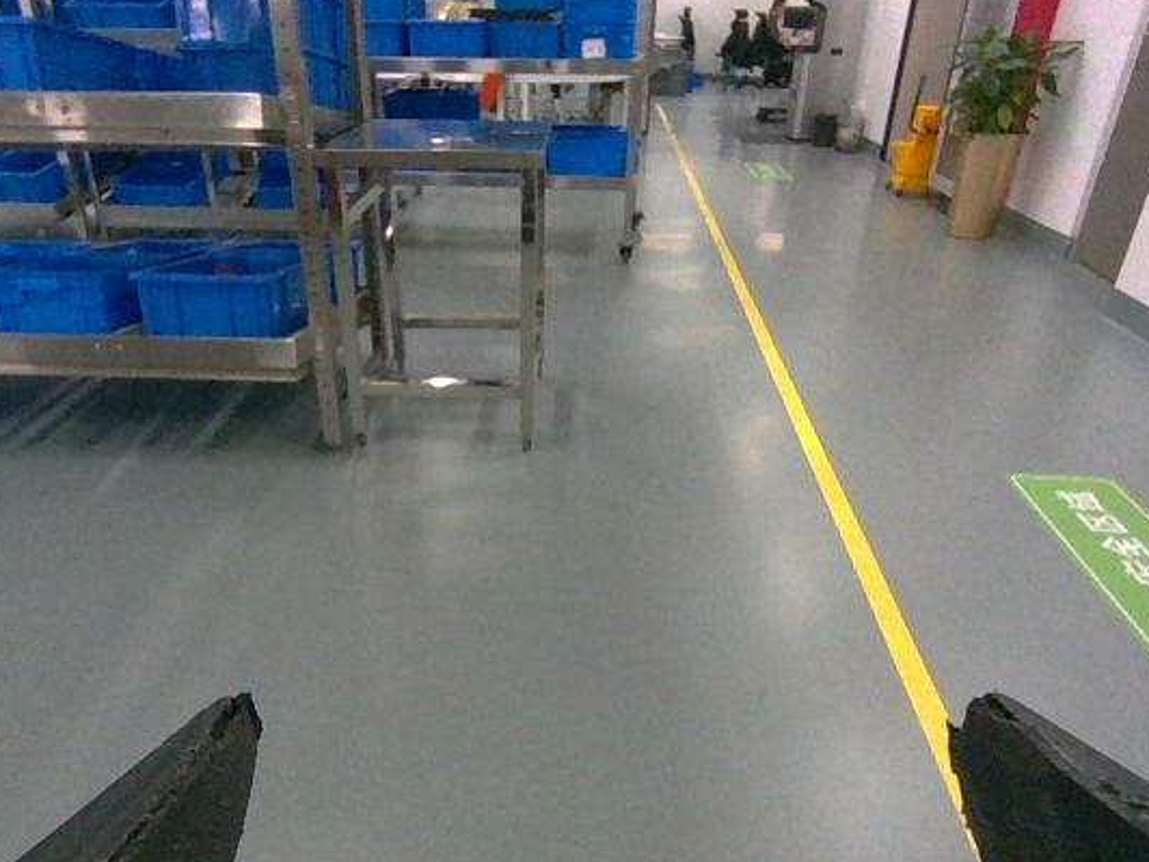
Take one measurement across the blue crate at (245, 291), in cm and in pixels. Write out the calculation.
Actual span ≈ 39.2 cm
Endpoints: (141, 291), (305, 291)
Span in pixels = 305 − 141 = 164 px
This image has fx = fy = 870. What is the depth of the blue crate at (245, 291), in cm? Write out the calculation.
Distance = focal length × actual span / span in pixels = 870 × 39.2 / 164 = 208.0 cm
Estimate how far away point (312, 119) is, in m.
2.022
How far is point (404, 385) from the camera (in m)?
2.323
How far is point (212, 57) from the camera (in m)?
2.221
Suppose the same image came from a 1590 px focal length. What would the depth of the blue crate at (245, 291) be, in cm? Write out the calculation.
Distance = focal length × actual span / span in pixels = 1590 × 39.2 / 164 = 380.0 cm
